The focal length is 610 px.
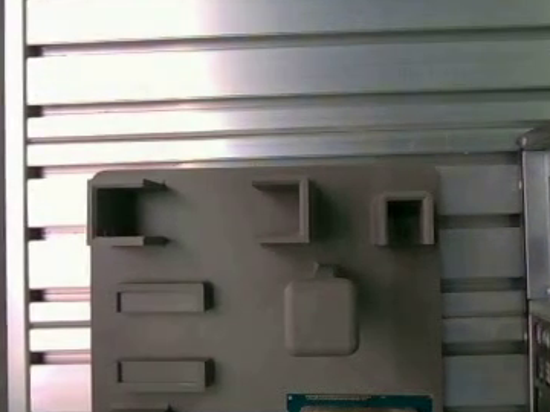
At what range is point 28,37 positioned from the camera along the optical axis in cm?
40.9

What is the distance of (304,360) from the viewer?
1.221 ft

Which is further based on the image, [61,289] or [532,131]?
[61,289]

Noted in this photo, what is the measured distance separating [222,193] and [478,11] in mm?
200

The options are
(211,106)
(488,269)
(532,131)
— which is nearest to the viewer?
(532,131)

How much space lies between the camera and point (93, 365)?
387 millimetres

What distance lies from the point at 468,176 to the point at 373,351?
12.5 cm

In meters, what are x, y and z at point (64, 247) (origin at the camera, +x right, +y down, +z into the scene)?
(-0.135, 0.027, 0.401)

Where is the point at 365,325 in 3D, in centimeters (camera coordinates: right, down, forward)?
(5.6, 7.4, 36.9)

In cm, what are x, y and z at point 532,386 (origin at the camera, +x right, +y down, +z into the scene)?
(15.4, 10.9, 34.9)

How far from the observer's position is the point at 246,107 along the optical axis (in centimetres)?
39.2

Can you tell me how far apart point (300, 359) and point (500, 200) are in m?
0.160

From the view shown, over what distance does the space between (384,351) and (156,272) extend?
0.150 m

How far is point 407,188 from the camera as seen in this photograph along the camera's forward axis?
0.371 m

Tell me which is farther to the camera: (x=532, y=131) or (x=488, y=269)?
(x=488, y=269)

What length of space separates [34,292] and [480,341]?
28.8 centimetres

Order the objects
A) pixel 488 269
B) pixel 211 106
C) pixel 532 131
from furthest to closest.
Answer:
pixel 211 106, pixel 488 269, pixel 532 131

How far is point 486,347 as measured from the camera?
1.210 ft

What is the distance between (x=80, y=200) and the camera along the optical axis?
40.2cm

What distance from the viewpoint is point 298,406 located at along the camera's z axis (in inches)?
6.14

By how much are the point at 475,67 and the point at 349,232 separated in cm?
13.3

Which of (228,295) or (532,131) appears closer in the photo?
(532,131)

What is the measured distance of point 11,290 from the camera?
0.402 metres
